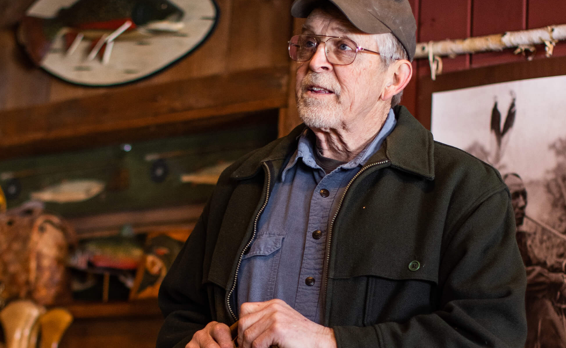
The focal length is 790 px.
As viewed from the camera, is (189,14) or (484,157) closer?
(484,157)

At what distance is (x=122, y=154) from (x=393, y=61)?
166 cm

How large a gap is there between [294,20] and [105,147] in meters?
1.01

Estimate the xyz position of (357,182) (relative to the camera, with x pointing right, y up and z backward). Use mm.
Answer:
(144, -17, -1529)

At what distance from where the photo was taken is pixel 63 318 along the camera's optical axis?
9.16 ft

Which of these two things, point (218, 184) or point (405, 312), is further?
point (218, 184)

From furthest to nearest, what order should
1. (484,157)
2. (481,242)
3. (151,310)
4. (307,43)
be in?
(151,310), (484,157), (307,43), (481,242)

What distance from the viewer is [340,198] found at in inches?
61.5

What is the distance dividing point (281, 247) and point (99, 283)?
1645mm

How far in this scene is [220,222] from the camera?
1.76m

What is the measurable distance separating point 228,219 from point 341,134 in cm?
30

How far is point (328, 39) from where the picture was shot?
1662 millimetres

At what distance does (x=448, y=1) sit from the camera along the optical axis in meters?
2.37

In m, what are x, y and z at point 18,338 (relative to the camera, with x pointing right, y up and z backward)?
(-0.94, -0.58, -2.78)

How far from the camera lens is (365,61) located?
1.67m

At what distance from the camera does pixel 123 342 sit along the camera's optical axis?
2740 millimetres

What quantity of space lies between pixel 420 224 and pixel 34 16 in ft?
7.34

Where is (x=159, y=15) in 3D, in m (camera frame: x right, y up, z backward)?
(-0.46, 0.58, -2.91)

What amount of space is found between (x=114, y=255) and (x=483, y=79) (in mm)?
1460

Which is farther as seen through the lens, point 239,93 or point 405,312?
point 239,93

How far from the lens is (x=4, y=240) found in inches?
118

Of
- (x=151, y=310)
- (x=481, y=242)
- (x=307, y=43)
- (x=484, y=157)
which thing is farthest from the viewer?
(x=151, y=310)

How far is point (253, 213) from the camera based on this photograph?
163cm
